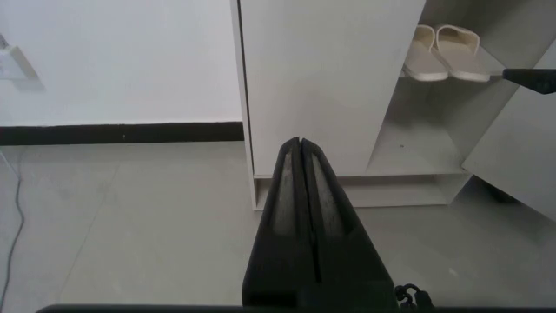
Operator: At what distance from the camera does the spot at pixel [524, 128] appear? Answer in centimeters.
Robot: 47.6
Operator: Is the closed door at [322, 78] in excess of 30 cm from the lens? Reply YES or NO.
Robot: YES.
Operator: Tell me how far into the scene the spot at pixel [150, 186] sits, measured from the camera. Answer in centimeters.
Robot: 72.4
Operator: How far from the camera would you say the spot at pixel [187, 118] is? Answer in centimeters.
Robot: 76.8
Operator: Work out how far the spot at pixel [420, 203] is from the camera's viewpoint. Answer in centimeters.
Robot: 70.1
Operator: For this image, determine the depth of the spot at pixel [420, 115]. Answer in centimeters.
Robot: 69.2
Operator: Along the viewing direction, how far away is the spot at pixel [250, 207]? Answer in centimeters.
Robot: 69.0
